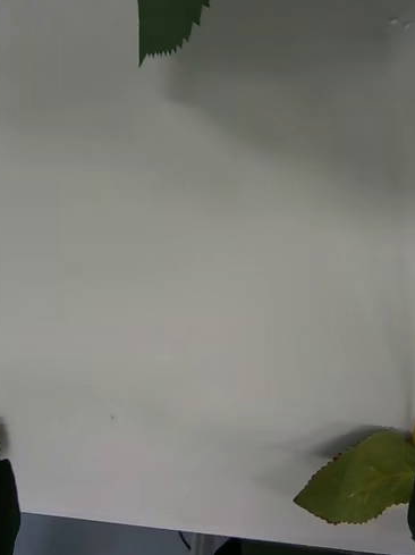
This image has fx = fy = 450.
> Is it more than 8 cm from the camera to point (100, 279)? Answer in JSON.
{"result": true}
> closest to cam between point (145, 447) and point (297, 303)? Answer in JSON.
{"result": "point (297, 303)"}
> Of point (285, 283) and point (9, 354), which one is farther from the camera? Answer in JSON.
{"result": "point (9, 354)"}
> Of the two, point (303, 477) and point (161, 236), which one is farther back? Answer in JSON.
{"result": "point (303, 477)"}
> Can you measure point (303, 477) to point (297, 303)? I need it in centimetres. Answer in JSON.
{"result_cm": 9.4}
